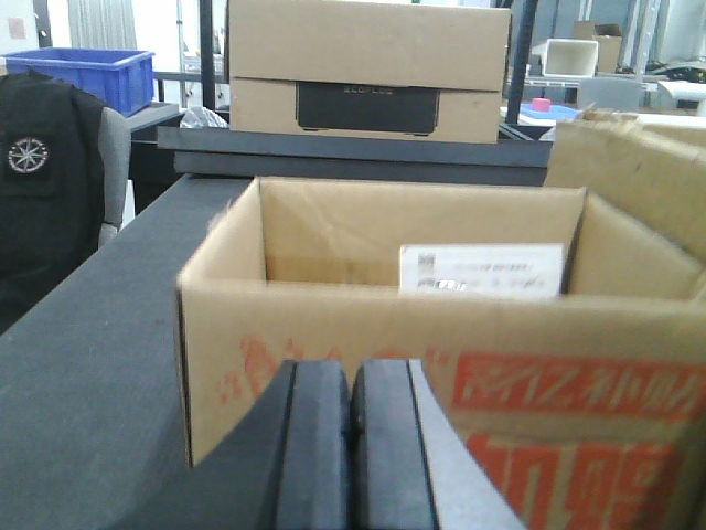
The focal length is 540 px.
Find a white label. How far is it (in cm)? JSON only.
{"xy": [481, 272], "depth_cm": 33.2}
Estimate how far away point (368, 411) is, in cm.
8.6
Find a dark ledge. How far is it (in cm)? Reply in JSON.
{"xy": [353, 155], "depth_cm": 93.8}
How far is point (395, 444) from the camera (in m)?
0.079
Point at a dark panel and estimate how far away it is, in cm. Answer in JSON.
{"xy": [368, 108], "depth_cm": 95.2}
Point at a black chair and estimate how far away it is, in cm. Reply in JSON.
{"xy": [50, 167], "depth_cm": 109.6}
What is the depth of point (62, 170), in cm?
110.6
